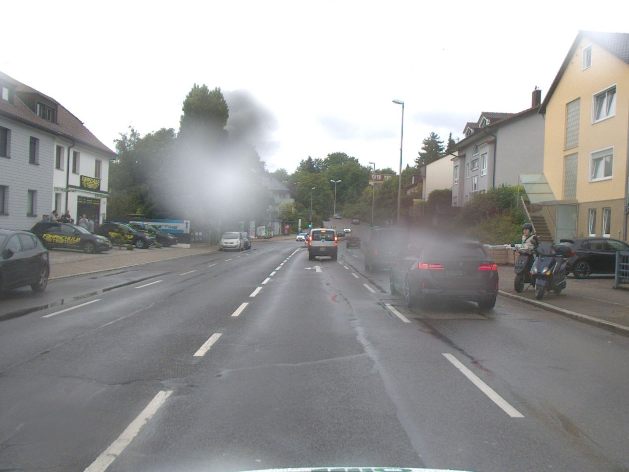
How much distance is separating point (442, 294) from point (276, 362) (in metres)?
5.71

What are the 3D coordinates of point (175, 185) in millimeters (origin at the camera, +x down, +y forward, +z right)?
(-4187, 55331, -12096)

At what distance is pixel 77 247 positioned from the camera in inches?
1329

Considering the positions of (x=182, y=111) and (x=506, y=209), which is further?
(x=182, y=111)

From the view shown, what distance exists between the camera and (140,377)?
22.5ft

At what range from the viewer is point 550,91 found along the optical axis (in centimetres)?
3695

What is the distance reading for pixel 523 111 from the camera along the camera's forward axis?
47.7 meters

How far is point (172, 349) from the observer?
8.38m

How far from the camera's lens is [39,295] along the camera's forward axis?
15289 mm

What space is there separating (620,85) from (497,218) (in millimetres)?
11235

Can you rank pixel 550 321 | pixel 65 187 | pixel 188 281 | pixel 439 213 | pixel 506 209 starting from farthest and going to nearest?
pixel 439 213 → pixel 65 187 → pixel 506 209 → pixel 188 281 → pixel 550 321

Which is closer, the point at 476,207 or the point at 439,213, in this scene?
the point at 476,207

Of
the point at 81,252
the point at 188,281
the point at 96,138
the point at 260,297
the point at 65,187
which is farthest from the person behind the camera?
the point at 96,138

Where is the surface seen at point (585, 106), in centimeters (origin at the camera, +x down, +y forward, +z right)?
(-639, 3264, 1406)

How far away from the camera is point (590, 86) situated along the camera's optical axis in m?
32.1

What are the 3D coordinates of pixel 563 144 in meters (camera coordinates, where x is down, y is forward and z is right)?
(-4.85, 35.18, 13.91)

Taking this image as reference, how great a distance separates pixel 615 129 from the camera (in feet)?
95.6

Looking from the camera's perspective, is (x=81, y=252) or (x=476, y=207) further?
(x=476, y=207)

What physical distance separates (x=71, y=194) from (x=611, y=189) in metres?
32.4

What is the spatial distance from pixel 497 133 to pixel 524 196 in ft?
31.3

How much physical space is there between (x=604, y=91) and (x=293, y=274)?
19447mm

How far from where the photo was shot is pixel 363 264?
1273 inches

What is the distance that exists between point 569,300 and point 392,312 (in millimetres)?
4361
